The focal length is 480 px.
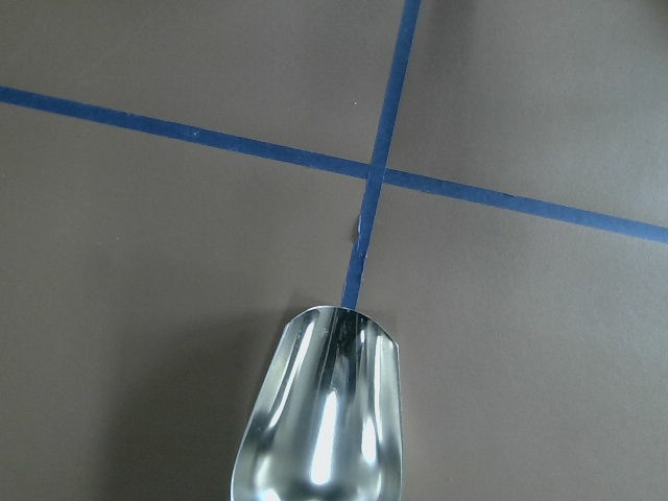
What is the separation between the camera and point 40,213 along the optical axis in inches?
11.95

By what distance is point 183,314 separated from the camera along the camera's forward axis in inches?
12.13

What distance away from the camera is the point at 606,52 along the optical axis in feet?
1.04

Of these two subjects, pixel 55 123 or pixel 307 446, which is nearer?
pixel 307 446

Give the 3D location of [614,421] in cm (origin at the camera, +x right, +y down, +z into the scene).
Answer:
(18.6, 11.5, 32.0)

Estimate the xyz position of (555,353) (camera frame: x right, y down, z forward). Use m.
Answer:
(0.145, 0.069, 0.318)

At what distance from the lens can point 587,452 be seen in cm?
32.0

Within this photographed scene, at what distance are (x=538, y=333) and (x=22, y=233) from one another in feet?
1.11

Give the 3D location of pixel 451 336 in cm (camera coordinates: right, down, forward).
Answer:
(7.6, 5.7, 31.5)

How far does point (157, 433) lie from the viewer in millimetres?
308

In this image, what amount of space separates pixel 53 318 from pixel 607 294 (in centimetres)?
35.9

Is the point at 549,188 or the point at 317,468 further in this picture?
the point at 549,188

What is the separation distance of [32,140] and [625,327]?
40.2cm

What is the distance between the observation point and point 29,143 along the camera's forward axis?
30.3 centimetres

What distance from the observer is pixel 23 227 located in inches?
11.94

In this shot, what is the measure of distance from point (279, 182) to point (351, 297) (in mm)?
88

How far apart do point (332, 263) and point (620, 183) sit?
19.8 centimetres

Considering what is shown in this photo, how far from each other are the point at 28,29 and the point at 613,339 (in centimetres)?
42.6

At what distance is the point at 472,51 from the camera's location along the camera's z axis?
1.028 feet

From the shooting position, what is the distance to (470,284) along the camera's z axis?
315 mm

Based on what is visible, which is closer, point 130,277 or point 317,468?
point 317,468
